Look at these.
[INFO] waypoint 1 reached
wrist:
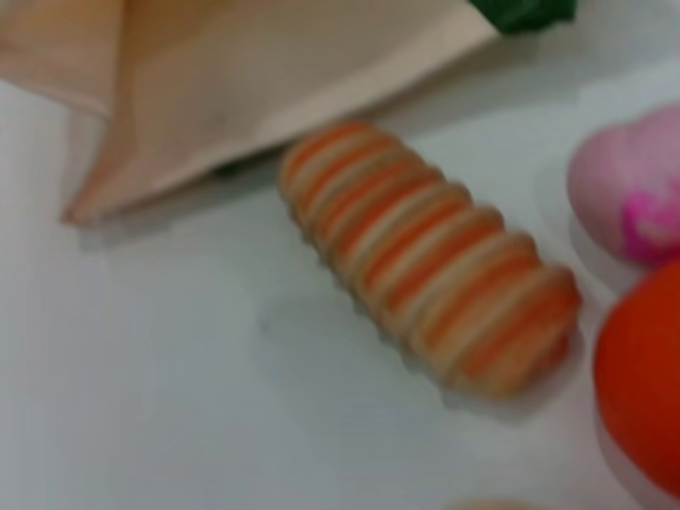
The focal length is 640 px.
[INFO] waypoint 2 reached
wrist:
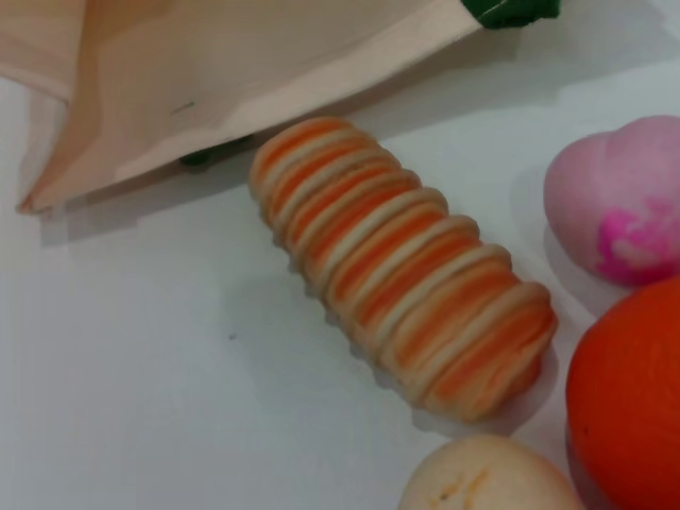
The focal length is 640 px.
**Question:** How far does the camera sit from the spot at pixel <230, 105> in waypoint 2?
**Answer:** ~0.291 m.

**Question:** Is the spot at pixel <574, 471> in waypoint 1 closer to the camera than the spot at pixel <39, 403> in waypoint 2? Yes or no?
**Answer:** Yes.

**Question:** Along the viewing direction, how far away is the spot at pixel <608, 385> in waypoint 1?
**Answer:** ~0.198 m.

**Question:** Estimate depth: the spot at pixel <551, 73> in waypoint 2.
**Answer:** ~0.324 m.

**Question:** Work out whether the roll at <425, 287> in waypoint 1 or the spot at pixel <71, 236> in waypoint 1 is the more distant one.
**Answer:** The spot at pixel <71, 236> in waypoint 1.

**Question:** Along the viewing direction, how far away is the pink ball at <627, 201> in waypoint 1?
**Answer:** ~0.229 m.

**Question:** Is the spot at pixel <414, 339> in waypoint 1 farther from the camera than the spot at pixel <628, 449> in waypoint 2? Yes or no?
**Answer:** Yes.

